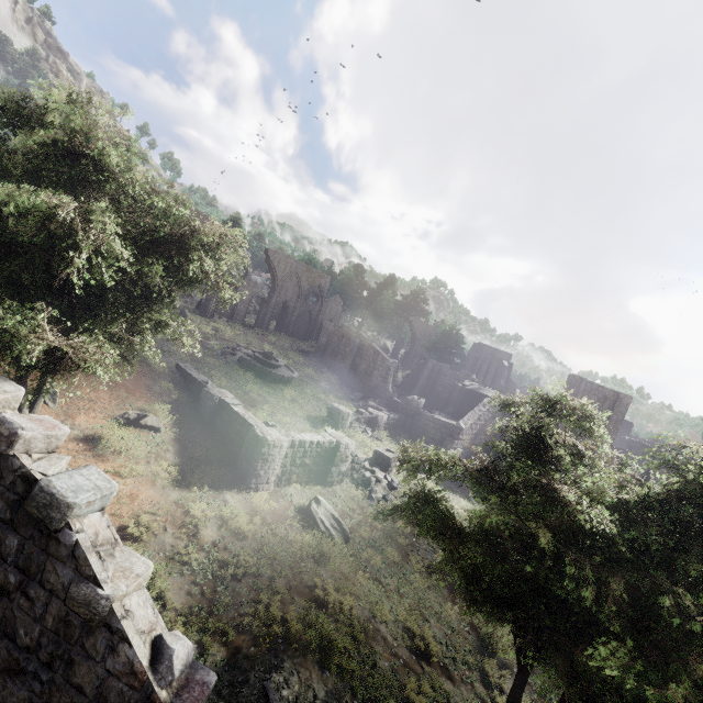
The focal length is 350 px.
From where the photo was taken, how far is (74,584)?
16.2 ft

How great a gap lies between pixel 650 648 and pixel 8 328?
13.2 metres

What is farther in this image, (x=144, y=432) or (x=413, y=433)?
(x=413, y=433)

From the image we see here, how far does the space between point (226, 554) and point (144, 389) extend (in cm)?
1032

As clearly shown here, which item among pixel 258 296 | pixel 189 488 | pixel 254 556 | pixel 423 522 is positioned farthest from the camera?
pixel 258 296

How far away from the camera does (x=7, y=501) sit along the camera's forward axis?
5.26 m

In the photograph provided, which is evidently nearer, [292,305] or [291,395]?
[291,395]

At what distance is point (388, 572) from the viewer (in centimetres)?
1442

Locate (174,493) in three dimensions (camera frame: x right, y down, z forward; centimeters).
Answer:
(-637, 511, 1262)

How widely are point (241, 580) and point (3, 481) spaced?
769 cm

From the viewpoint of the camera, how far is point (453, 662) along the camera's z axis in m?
11.7

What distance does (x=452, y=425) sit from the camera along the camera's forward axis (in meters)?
30.6

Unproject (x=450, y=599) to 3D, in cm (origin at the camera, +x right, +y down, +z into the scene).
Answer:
(409, 1018, 1445)

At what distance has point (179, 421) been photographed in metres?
16.8

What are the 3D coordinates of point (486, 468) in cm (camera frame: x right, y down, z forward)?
(380, 330, 993)

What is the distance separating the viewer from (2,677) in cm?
512

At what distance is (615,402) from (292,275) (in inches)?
1519

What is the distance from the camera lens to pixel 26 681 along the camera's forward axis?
505 cm

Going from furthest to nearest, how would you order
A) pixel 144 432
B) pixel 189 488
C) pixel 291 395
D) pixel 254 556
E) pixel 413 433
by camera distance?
pixel 413 433
pixel 291 395
pixel 144 432
pixel 189 488
pixel 254 556

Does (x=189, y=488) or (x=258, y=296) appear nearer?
(x=189, y=488)

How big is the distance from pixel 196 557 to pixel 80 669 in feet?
20.1

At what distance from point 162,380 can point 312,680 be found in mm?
15379

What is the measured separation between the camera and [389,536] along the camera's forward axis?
1673cm
